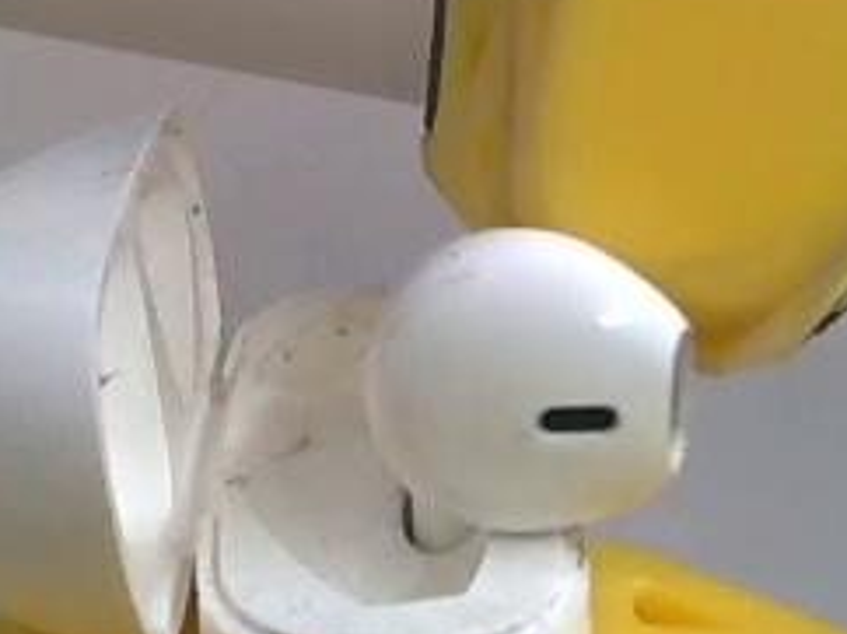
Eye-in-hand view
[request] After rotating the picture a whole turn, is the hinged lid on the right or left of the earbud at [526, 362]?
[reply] left
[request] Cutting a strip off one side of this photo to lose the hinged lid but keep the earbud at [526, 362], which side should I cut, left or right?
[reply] left
